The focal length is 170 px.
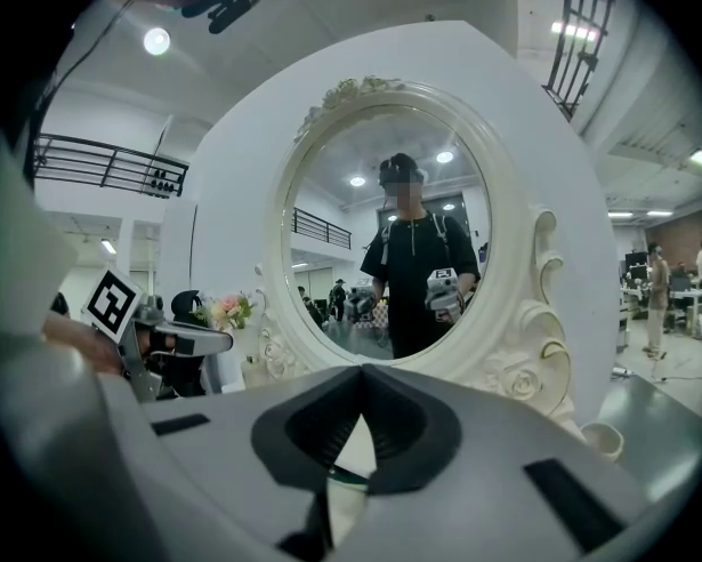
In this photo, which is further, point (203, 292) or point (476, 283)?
point (203, 292)

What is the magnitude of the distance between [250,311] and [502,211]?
23.65 inches

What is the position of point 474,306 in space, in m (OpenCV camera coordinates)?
(0.182, 0.038, 0.220)

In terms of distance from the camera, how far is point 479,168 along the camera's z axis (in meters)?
0.21

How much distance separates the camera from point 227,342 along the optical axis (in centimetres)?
19.7

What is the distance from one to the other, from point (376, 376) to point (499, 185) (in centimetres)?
30.0

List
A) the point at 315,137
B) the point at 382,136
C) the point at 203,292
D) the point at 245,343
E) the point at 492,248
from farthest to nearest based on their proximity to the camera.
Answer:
the point at 203,292, the point at 245,343, the point at 315,137, the point at 382,136, the point at 492,248

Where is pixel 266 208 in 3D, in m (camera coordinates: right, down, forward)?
(-0.235, -0.200, 0.433)

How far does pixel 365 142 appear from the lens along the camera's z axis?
331 mm

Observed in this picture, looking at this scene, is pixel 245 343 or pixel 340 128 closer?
pixel 340 128

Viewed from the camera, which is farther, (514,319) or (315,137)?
(315,137)

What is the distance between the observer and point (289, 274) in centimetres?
42.7

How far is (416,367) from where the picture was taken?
0.24 metres

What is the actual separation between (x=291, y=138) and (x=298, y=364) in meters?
0.62

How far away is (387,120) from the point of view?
0.30m

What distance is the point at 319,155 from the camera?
391 millimetres

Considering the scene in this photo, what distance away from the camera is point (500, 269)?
0.19 meters

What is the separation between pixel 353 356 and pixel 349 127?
21.06 inches

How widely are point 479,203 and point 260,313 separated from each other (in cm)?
55.6

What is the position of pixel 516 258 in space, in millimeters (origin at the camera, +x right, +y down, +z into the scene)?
(220, -30, 174)

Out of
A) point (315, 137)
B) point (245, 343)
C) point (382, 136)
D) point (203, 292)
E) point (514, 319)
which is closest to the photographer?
point (514, 319)

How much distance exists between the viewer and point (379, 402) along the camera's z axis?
0.08 m

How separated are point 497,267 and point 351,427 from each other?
0.26m
